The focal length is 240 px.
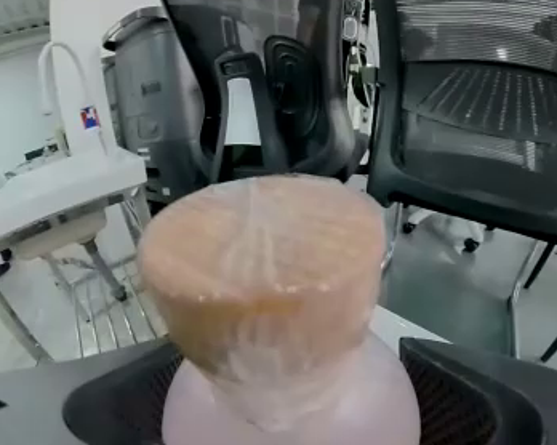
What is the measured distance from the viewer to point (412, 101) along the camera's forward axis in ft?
1.269

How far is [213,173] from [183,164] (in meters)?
0.444

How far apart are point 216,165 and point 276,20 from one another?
37.9cm

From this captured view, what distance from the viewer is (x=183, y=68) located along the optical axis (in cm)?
82.4

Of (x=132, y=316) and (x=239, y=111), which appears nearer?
(x=239, y=111)

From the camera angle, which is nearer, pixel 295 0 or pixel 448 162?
pixel 448 162

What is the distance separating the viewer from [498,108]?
275 millimetres

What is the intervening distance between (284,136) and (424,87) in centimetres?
32.0

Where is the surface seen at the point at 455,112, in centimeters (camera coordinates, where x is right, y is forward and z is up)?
(30.4, 33.3, 19.2)

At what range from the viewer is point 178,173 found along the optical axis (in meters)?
1.018

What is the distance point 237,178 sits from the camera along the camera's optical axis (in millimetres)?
628

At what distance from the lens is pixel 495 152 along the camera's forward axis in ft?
0.978

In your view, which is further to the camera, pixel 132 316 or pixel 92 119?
pixel 132 316

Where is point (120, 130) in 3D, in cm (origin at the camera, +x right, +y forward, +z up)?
(-82.1, 109.9, 46.9)

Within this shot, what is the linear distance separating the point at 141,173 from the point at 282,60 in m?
0.418

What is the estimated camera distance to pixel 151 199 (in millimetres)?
1142

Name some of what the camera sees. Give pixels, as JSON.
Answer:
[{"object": "bottle", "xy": [272, 338]}]

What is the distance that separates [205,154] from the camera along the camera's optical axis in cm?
68.1
